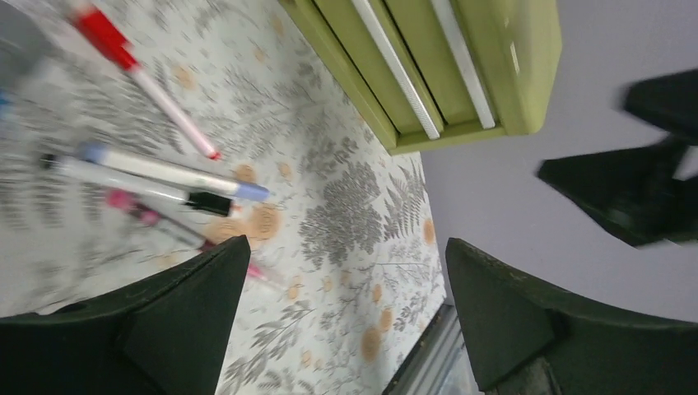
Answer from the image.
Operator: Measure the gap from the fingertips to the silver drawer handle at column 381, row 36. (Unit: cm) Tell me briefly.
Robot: 24.7 centimetres, roughly.
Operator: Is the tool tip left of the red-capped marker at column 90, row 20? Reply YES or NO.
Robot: NO.
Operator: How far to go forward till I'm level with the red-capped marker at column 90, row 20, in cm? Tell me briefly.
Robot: Approx. 11.1 centimetres.
